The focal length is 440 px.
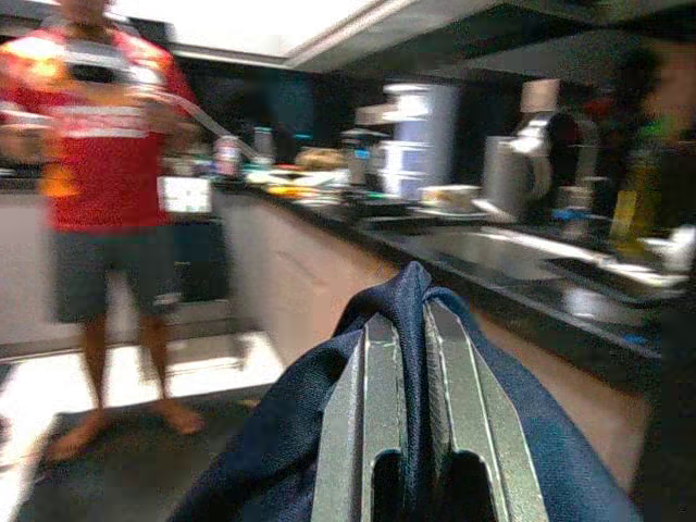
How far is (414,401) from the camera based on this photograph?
78 millimetres

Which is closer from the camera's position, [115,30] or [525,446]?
[525,446]

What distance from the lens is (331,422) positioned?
0.236ft

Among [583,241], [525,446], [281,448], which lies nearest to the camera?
[525,446]

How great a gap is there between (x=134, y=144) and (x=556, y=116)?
3.423ft

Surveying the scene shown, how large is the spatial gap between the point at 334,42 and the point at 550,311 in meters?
1.157

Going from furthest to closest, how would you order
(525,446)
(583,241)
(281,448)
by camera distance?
(583,241), (281,448), (525,446)

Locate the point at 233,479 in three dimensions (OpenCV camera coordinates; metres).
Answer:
(-0.025, 0.046, 0.093)

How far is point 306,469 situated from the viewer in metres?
0.090

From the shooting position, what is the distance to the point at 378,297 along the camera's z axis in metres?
0.102

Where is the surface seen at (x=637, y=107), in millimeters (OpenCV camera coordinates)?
(650, -350, 1006)

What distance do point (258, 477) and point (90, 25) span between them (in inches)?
48.91

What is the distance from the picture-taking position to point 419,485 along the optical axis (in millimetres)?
72

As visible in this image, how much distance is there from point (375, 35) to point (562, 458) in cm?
136.6

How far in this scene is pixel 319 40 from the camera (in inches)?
57.55

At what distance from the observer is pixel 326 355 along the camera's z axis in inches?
3.92

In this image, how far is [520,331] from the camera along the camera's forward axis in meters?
0.586

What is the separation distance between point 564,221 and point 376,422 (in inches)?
45.28

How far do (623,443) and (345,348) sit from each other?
0.492 m

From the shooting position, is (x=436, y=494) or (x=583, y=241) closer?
(x=436, y=494)

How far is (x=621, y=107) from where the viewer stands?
1.036 metres

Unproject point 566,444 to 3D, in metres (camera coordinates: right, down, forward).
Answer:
(0.042, 0.036, 0.087)
